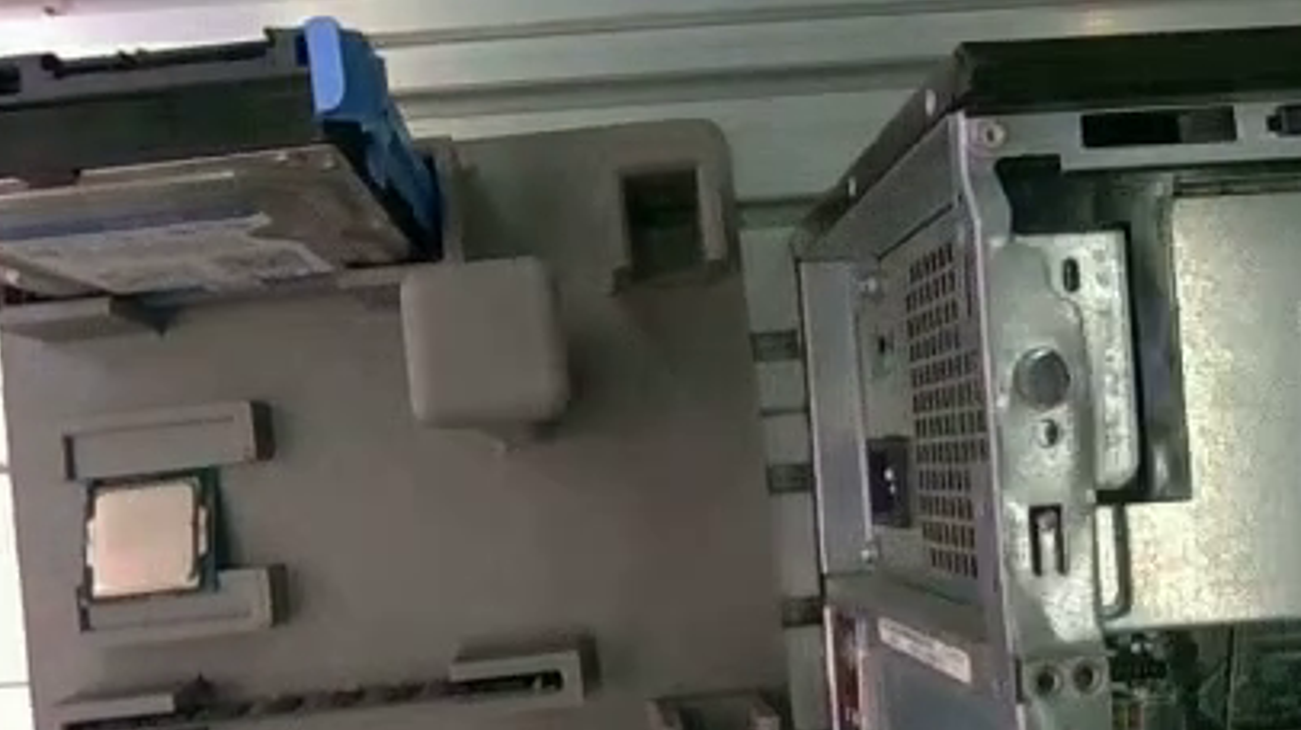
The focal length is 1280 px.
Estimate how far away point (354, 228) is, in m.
0.289
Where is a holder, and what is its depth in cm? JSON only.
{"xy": [363, 561], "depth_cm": 36.6}
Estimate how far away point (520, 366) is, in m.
0.232
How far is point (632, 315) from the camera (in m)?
0.373
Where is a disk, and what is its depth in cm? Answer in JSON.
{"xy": [75, 161], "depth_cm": 22.3}
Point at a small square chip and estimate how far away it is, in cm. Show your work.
Pixel: (145, 542)
Edges: (88, 544), (206, 533)
Size in the image = √((206 − 88)² + (544 − 533)²) = 119 px
Real size ≈ 3.3 cm
Distance = focal length × real size / size in the image = 1280 × 3.3 / 119 = 35.5 cm
